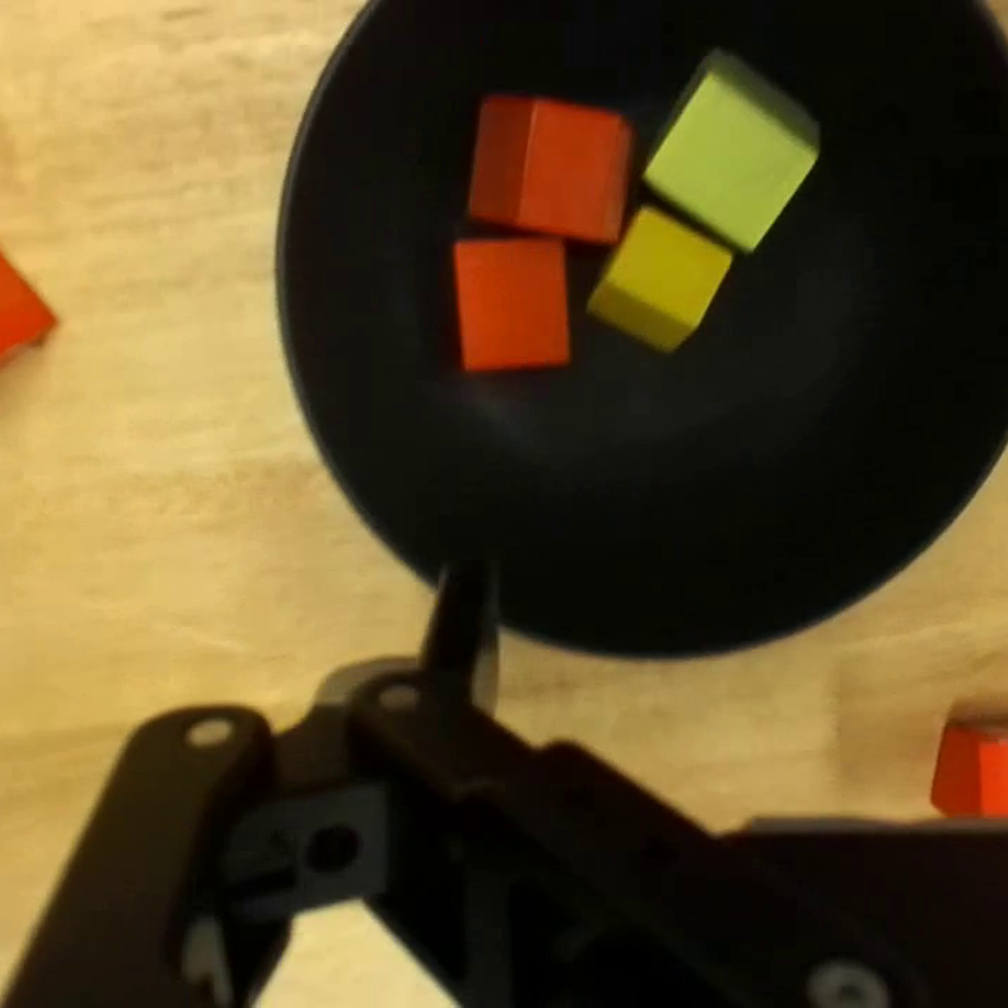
**Question:** Asked which side of the orange block at pixel (513, 303) the yellow block at pixel (672, 266) is on, which answer would be a lie, left or right?
**Answer:** left

**Question:** Taking horizontal pixel position as a number rising toward the right, does the pale block at pixel (737, 163) score lower than the red block at pixel (573, 170)?
**Answer:** no

**Question:** Which half of the photo, right or left, would you crop off to get rid of the part of the bowl at pixel (805, 464)?
**Answer:** right

**Question:** To put a marker next to the pale block at pixel (737, 163) on the side nearest the red block at pixel (573, 170), should it go on the right or left of the pale block at pixel (737, 163) in the photo?
**Answer:** left

**Question:** If the yellow block at pixel (672, 266) and the orange block at pixel (513, 303) swapped places, would the yellow block at pixel (672, 266) end up farther left in the picture?
**Answer:** yes

